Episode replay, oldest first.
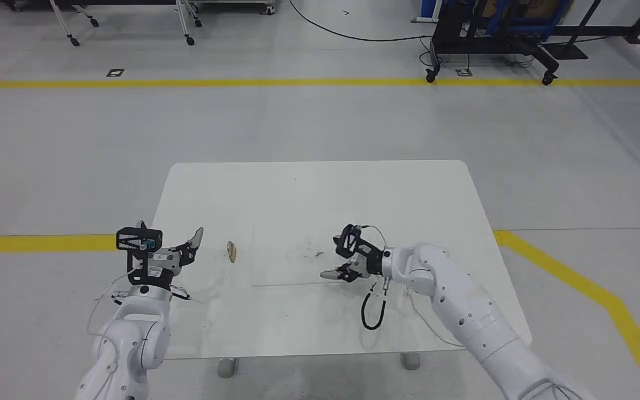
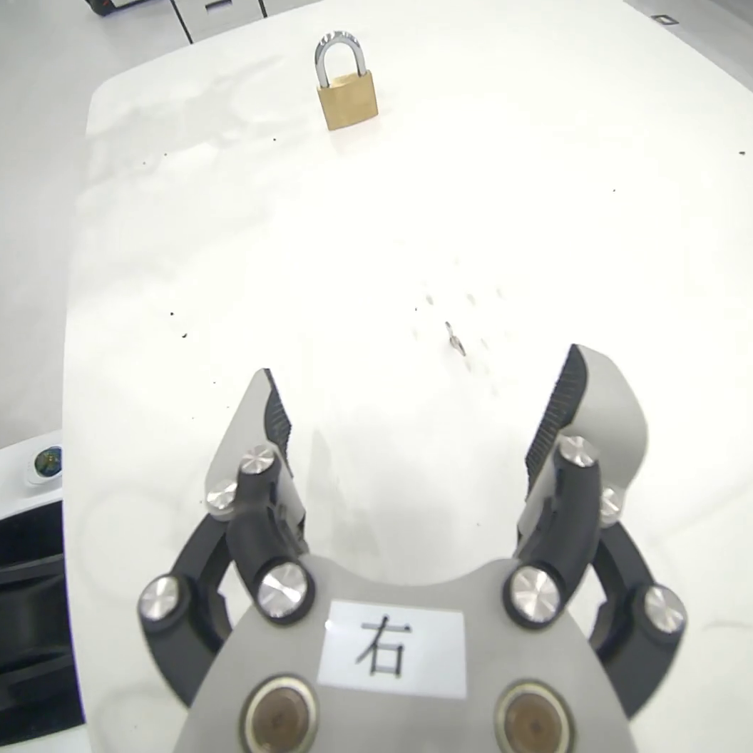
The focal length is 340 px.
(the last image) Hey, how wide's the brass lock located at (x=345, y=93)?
4.1 centimeters
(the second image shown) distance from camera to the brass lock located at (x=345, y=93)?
26.2 centimeters
